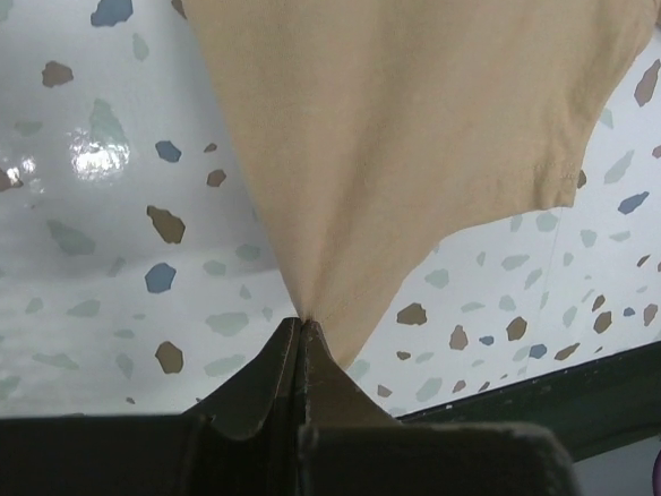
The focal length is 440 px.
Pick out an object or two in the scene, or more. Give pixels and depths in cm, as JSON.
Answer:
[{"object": "speckled table", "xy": [80, 206], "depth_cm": 16.8}, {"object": "tan t-shirt", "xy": [409, 103], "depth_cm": 18.2}]

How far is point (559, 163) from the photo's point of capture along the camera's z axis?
0.219m

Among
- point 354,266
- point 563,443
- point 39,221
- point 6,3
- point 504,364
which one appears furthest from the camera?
point 563,443

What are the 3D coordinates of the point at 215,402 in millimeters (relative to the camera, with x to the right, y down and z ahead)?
(-21, 28, 80)

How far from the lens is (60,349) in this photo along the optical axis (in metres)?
0.194

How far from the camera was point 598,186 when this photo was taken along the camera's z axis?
0.777 ft

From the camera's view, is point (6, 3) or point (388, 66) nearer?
point (6, 3)

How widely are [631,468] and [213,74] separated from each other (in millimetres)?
481

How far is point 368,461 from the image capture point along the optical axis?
0.031m

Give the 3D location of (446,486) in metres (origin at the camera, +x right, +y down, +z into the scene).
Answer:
(0.008, 0.017, 0.030)

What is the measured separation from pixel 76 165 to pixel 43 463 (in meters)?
0.156

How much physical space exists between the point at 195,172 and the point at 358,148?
0.067 metres

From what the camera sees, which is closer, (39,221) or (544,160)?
(39,221)

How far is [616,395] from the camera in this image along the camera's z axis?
0.337 m

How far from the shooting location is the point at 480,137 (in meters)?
0.203

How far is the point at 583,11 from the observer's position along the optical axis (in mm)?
189

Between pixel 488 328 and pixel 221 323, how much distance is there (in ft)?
0.521

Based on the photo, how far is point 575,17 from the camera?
0.189m
